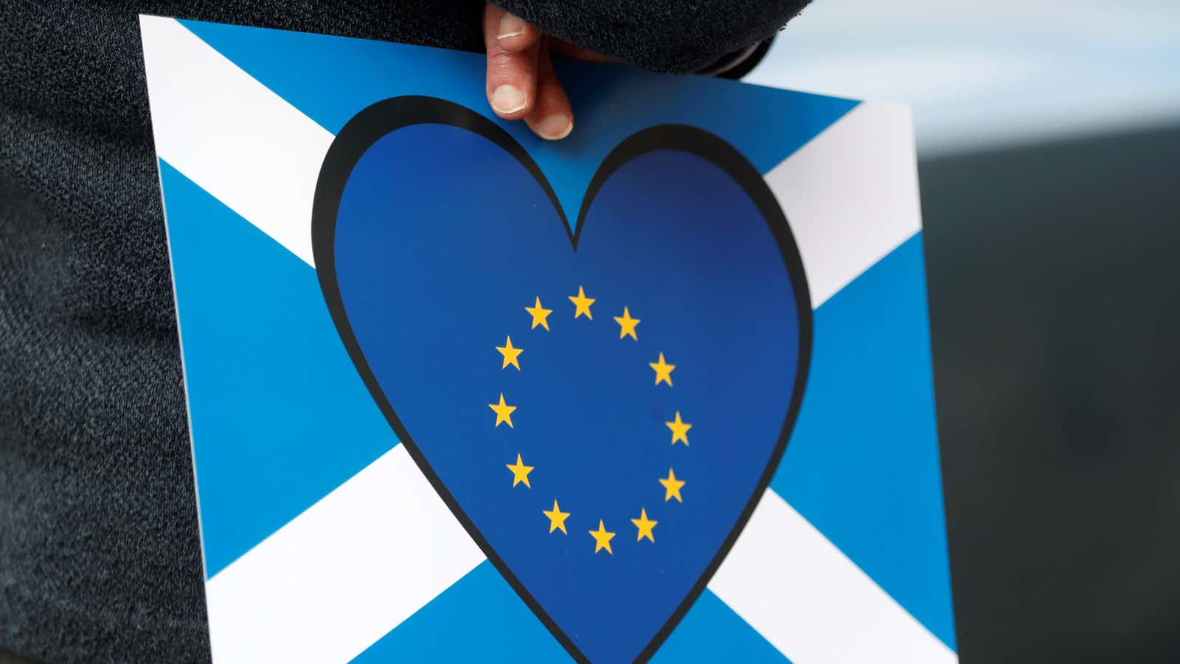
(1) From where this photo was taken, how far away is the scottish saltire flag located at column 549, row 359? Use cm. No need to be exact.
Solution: around 45 cm
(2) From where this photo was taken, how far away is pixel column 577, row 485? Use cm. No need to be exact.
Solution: around 44 cm
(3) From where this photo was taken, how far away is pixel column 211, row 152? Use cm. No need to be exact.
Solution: around 39 cm
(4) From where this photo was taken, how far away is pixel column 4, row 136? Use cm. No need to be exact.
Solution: around 41 cm
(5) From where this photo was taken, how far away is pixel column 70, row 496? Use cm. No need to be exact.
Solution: around 41 cm
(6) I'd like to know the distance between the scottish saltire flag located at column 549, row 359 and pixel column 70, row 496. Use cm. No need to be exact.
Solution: around 16 cm
